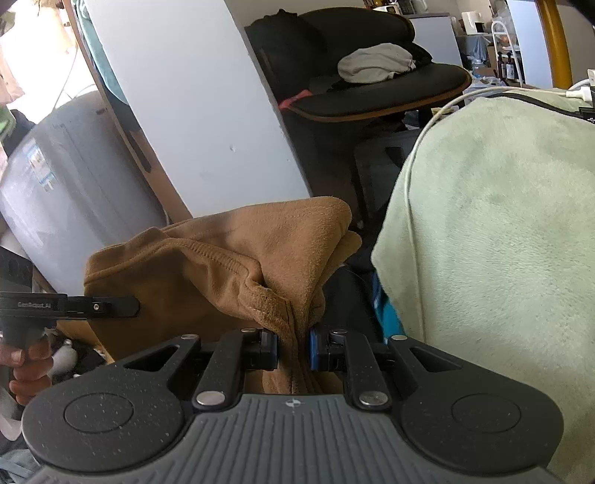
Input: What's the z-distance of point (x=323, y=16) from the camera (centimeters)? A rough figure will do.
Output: 73 cm.
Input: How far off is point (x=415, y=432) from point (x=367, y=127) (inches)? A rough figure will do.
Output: 32 in.
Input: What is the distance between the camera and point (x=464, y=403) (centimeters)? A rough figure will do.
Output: 5 cm.
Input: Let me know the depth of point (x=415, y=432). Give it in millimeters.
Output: 45 mm.
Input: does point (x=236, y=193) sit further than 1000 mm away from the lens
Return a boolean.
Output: False
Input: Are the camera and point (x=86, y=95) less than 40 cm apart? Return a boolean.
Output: False
